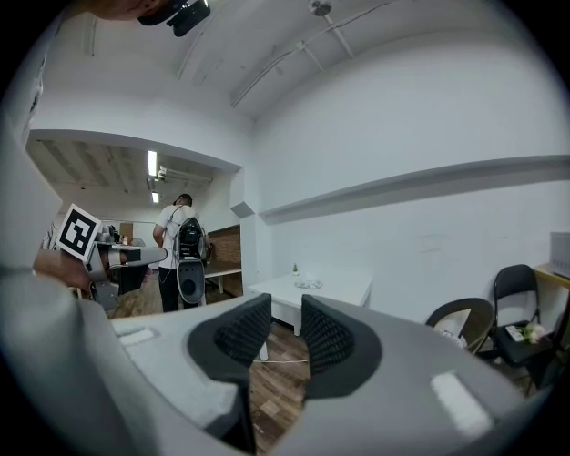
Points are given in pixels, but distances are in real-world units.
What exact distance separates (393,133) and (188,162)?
14.856 ft

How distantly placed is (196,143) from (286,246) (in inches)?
66.80

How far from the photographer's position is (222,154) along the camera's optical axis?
159.3cm

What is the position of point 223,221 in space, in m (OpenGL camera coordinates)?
(-1.290, 0.133, -2.739)

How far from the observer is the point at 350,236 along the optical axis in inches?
44.16

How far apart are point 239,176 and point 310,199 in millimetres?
1125

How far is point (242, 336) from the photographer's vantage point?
72 mm

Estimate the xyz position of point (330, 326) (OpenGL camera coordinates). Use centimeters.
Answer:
(2.7, -5.9, -7.0)

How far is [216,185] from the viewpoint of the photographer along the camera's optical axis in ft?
10.505

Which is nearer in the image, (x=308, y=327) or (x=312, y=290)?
(x=308, y=327)

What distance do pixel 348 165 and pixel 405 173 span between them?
17.11 inches

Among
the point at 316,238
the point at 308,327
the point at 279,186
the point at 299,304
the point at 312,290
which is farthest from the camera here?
the point at 279,186

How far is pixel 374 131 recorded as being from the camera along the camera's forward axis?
2.696 ft

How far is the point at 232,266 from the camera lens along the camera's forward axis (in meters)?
2.202

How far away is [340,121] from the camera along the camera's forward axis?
1.011 m

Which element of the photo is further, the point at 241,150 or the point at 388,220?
the point at 241,150

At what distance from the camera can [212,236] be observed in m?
3.439

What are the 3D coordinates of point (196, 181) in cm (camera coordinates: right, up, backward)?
(-270.1, 140.8, -364.0)

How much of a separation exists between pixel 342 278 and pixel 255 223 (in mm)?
1208

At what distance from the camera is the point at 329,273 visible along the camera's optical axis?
1.236m

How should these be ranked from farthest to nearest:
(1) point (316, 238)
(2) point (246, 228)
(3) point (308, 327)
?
(2) point (246, 228)
(1) point (316, 238)
(3) point (308, 327)

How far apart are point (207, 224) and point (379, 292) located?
392.2 centimetres

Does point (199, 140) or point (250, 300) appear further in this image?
point (199, 140)
